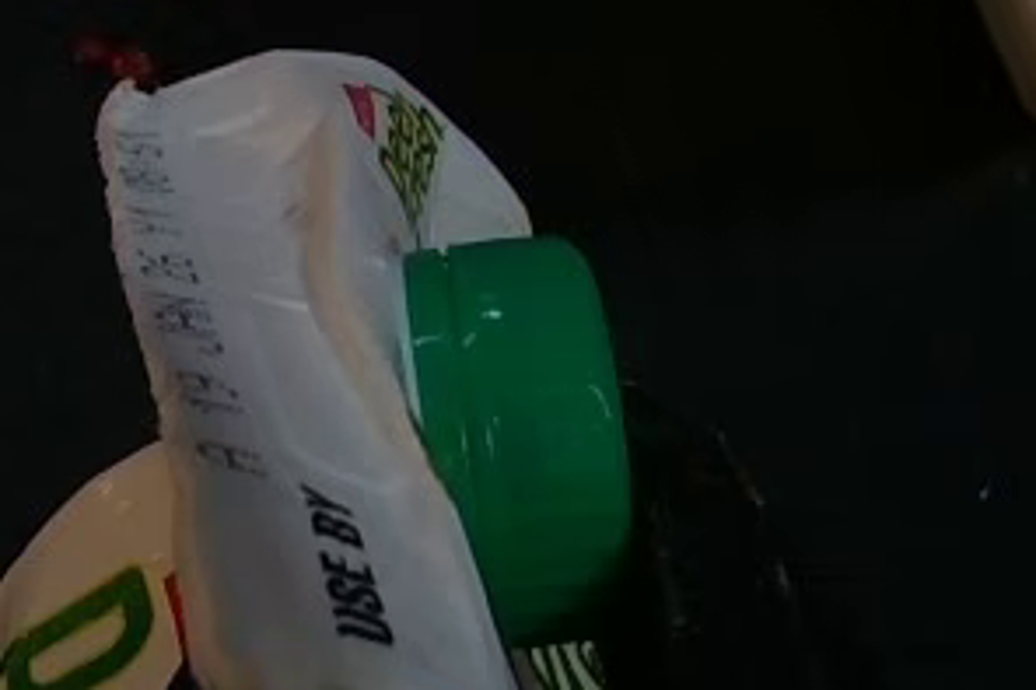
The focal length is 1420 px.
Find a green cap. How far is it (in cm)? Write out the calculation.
Pixel: (509, 316)
Endpoints: (494, 245), (555, 639)
Size in the image = sqrt((555 - 494)**2 + (639 - 245)**2) = 399 px
Physical size ~ 2.4 cm
Depth = focal length * physical size / size in the image = 1420 * 2.4 / 399 = 8.5 cm
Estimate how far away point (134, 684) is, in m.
0.116
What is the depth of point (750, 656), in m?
0.070
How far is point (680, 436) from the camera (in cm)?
8.5
